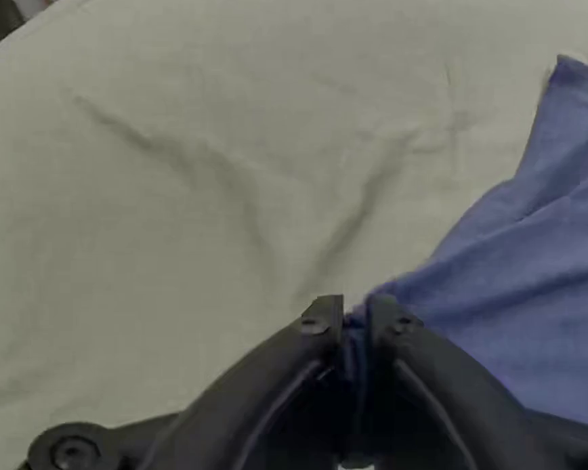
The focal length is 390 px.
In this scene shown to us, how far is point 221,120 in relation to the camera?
1.154ft

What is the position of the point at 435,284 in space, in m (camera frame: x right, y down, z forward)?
(0.068, 0.027, 0.183)

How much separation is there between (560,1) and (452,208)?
0.55 meters

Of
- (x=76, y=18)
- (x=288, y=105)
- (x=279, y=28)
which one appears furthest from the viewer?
(x=76, y=18)

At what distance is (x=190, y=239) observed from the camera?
27.4 cm

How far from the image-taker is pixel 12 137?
388 mm

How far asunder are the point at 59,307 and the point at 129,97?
255 mm

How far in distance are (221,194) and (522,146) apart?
0.840 ft

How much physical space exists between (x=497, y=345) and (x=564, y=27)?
0.52 meters

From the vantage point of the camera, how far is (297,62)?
402mm

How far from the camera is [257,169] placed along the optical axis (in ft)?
1.01

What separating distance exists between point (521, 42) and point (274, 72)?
324mm

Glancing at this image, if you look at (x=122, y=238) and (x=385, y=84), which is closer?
(x=122, y=238)

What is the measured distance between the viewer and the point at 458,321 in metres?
0.17

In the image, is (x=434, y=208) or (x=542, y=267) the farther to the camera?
(x=434, y=208)

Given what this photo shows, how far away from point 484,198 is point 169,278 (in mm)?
225

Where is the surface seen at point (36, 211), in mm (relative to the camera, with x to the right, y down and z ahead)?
(-236, -6, 309)

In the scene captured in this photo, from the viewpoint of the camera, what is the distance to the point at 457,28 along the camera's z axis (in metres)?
0.42

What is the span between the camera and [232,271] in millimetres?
255

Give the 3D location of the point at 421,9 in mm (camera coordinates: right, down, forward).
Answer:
(180, -320, 463)

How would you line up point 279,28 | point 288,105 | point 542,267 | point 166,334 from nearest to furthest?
point 542,267
point 166,334
point 288,105
point 279,28

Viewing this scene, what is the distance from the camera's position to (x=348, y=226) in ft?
0.86

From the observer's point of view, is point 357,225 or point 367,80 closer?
point 357,225
